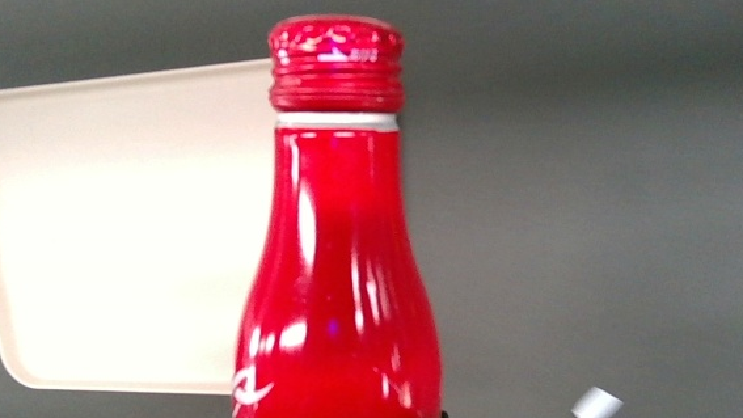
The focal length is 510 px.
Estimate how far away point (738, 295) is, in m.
0.353
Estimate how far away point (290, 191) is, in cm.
11.6
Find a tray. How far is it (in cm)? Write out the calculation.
Location: (119, 190)
Endpoints: (109, 78), (146, 391)
Apparent span = sqrt((146 - 109)**2 + (391 - 78)**2) = 315 px
Actual span ~ 26.7 cm
Depth = focal length * actual span / apparent span = 510 * 26.7 / 315 = 43.2 cm
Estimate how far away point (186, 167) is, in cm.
40.6
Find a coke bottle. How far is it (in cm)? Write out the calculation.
Location: (338, 380)
Endpoints: (249, 296), (426, 296)
Apparent span = 426 - 249 = 177 px
Actual span ~ 4.3 cm
Depth = focal length * actual span / apparent span = 510 * 4.3 / 177 = 12.4 cm
